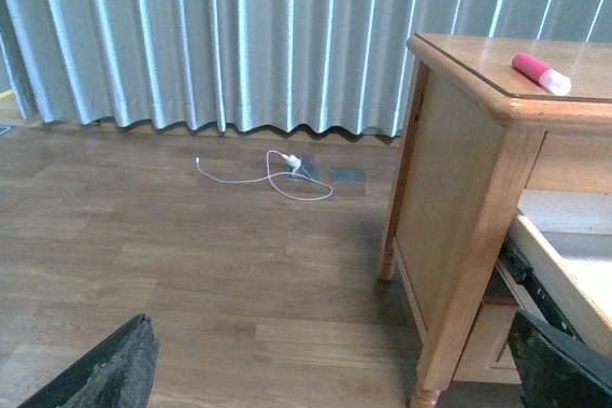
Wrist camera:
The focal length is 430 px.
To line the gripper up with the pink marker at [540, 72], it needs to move 239 millimetres right.
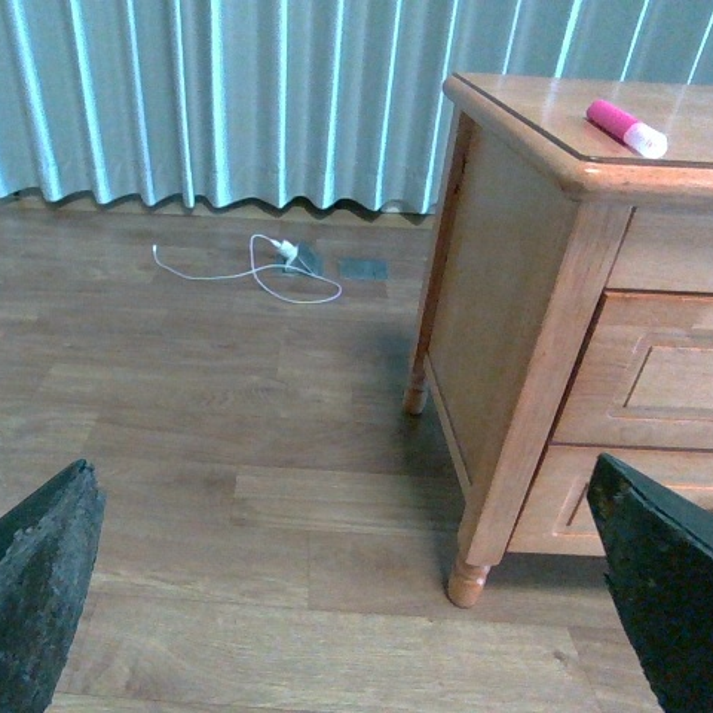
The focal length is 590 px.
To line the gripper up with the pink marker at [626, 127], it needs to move 238 millimetres right.
